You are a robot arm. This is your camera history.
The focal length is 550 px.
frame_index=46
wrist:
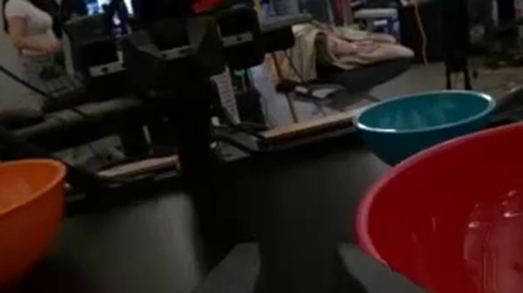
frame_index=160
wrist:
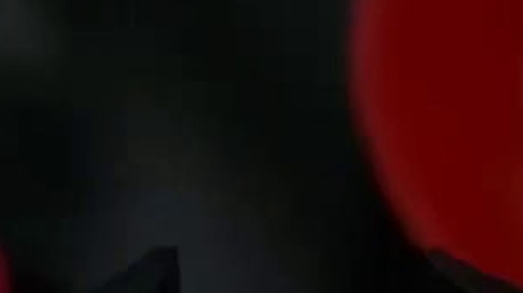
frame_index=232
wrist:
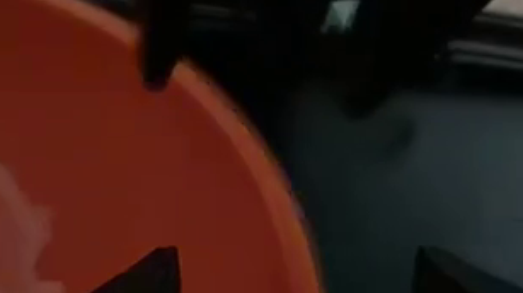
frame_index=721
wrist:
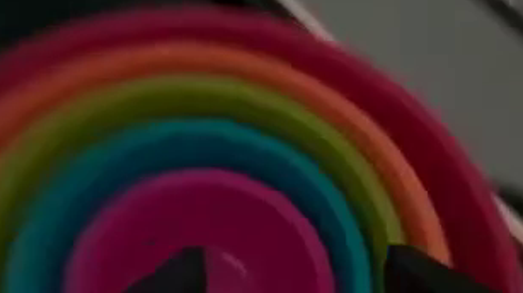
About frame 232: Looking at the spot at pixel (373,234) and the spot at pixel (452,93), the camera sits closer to the spot at pixel (373,234).
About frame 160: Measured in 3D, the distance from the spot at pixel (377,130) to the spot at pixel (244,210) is 10 centimetres.
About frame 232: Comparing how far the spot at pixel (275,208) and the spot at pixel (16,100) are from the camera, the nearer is the spot at pixel (275,208).
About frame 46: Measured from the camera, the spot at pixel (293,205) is 58 centimetres away.
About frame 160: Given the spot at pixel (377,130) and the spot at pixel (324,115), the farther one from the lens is the spot at pixel (324,115).
